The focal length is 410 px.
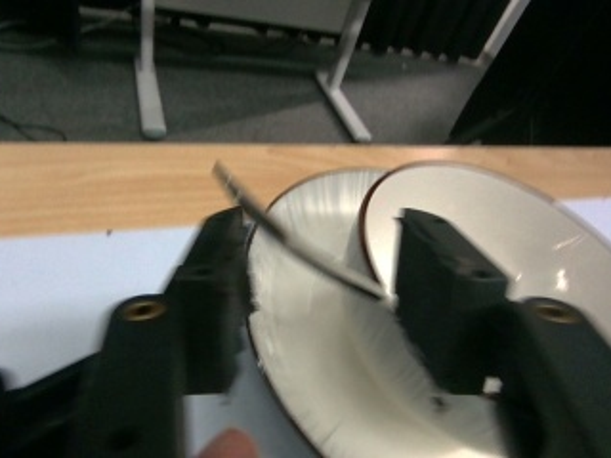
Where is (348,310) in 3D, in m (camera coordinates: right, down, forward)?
(0.015, 0.028, 0.143)

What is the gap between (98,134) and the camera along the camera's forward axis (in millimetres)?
1177

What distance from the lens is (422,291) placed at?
0.088 metres

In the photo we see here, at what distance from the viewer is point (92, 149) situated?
0.257m

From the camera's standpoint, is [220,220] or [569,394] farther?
[220,220]

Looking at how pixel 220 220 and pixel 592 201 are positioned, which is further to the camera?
pixel 592 201

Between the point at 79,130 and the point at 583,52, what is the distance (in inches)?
57.04

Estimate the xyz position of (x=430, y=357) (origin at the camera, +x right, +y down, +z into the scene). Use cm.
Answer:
(2.5, 2.6, 8.6)

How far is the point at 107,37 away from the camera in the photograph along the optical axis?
5.222 ft

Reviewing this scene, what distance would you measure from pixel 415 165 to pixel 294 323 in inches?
3.30

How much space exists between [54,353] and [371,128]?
1604mm

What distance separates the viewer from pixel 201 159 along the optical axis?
0.925 feet

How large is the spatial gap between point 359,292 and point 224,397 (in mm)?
72

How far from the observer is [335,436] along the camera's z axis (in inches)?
5.49

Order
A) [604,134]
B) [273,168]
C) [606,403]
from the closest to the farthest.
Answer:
[606,403]
[273,168]
[604,134]

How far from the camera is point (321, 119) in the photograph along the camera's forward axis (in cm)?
159.9

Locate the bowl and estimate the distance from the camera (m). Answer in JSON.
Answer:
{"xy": [539, 237], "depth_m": 0.183}

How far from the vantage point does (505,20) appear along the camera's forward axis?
2.478 m

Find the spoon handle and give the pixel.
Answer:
(291, 237)
